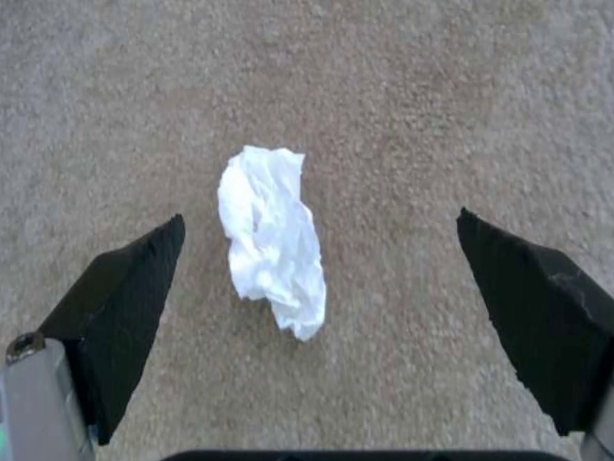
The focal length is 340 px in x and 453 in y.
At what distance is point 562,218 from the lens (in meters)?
0.173

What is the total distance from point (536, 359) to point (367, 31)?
149 millimetres

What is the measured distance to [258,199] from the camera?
15.3 cm

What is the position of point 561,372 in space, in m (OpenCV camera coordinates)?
(0.058, 0.024, 0.079)

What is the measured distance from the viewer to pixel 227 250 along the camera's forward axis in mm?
177

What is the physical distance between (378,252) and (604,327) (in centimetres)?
10.8

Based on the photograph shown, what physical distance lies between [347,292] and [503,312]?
8.4cm

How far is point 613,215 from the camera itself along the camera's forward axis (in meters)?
0.168

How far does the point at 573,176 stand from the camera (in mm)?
174

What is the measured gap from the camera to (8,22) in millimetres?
191

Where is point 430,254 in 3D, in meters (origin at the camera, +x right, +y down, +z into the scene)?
(0.063, 0.009, 0.176)

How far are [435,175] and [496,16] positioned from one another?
75 millimetres

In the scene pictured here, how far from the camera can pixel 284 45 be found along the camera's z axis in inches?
7.39

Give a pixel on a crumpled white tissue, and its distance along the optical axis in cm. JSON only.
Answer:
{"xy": [271, 238], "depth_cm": 14.7}

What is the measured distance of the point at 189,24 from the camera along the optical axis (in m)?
0.189
